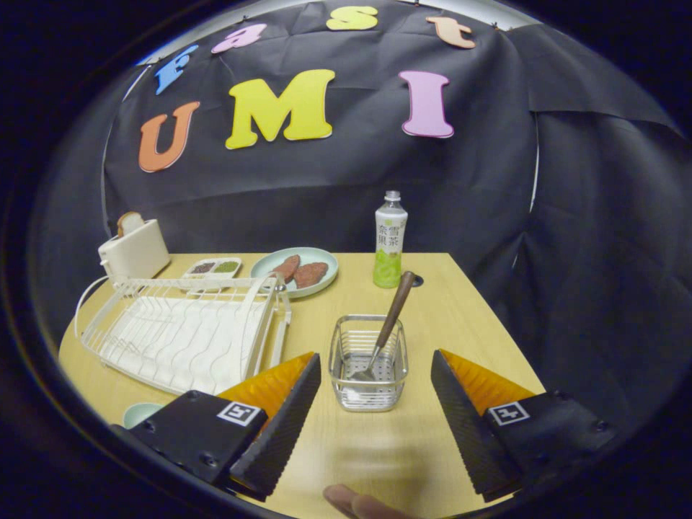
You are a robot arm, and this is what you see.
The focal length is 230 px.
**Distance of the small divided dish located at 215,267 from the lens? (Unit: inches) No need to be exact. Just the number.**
22

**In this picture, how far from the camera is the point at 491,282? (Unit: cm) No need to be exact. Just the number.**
73

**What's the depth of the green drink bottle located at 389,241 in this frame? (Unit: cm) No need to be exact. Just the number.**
41

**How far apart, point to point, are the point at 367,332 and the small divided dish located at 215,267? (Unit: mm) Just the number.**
479

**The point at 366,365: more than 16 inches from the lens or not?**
no

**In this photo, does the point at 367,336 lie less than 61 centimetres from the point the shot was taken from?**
yes

